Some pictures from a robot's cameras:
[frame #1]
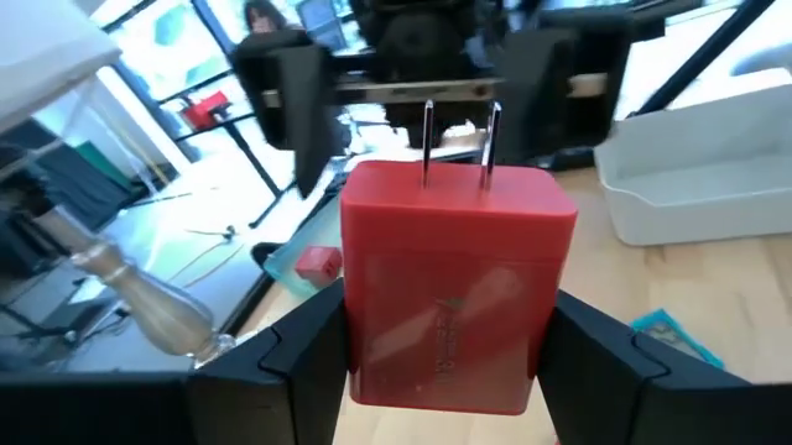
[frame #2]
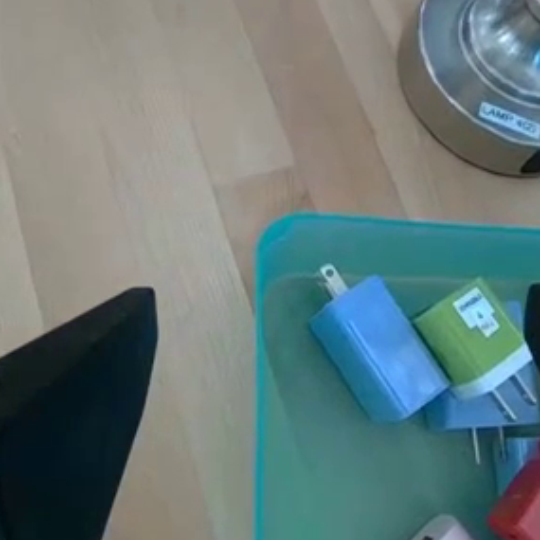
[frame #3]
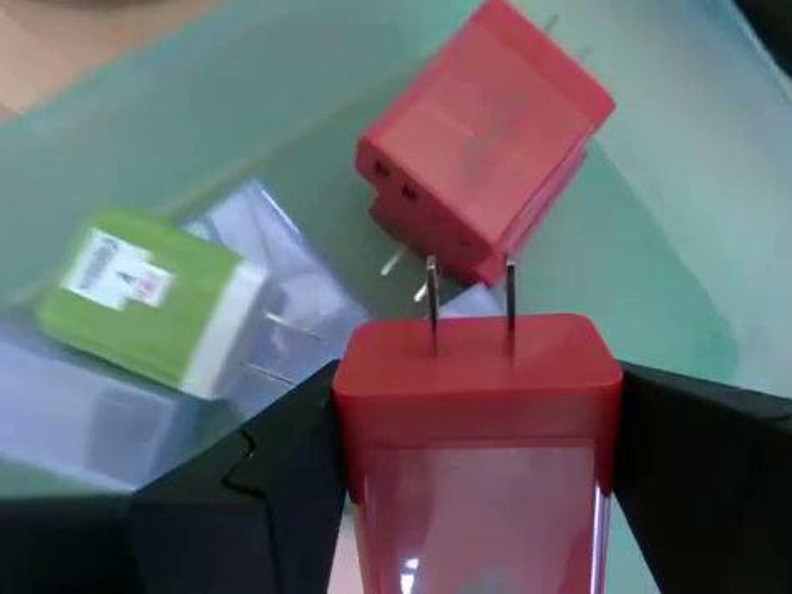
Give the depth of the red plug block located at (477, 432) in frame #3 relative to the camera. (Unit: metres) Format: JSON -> {"estimate_m": 0.083}
